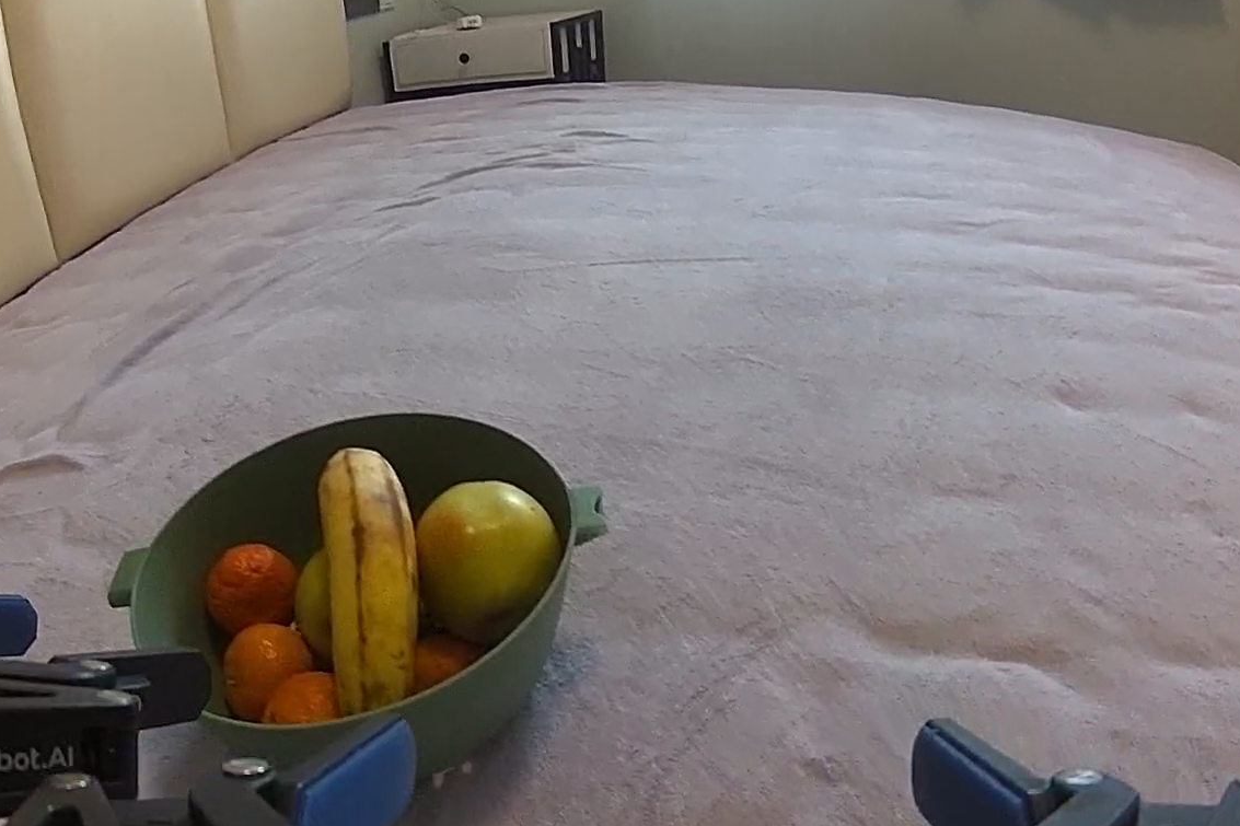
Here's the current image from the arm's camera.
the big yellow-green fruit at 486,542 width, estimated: 2.4in.
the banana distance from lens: 12.1in.
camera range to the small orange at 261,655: 12.9in.
